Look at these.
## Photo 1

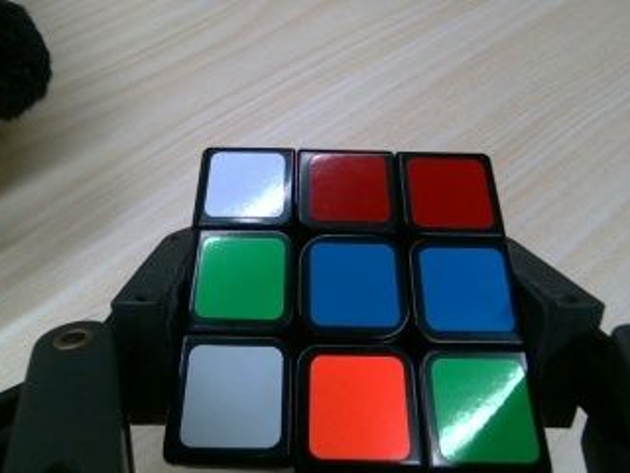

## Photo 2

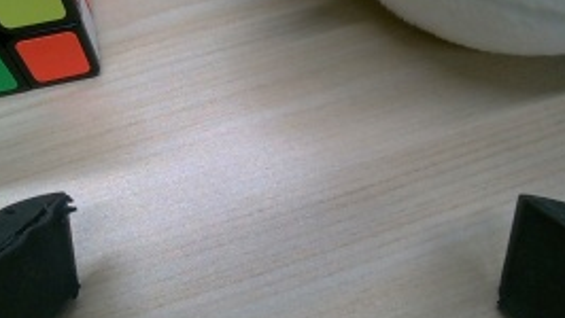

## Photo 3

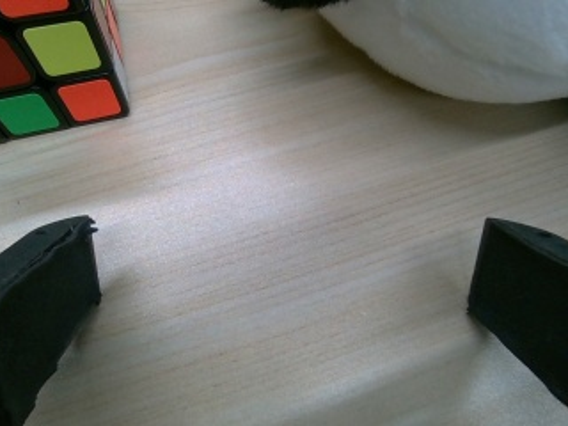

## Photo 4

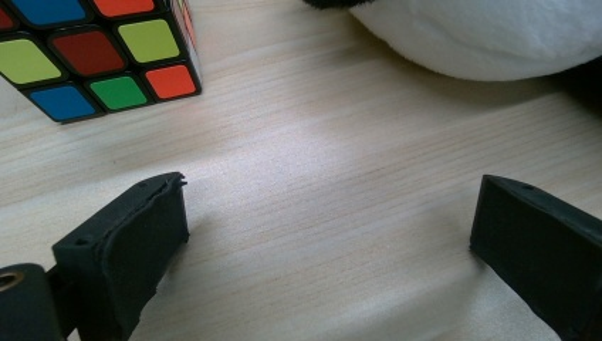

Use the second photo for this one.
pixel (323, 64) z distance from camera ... 12.9 cm
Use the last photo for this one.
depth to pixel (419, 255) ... 9.6 cm
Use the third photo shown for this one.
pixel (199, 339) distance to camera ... 9.1 cm
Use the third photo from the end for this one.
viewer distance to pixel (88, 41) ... 11.3 cm
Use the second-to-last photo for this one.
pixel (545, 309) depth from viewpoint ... 7.2 cm
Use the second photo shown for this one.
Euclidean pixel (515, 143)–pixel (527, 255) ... 4.6 cm
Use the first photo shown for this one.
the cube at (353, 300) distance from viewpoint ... 6.6 cm
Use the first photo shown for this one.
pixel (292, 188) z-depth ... 7.5 cm
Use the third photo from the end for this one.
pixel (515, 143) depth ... 12.0 cm
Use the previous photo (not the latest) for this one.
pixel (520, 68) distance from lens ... 8.5 cm
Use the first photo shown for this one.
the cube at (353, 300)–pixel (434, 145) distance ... 10.9 cm
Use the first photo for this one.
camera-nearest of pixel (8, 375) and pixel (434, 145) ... pixel (8, 375)
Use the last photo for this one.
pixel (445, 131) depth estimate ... 11.6 cm
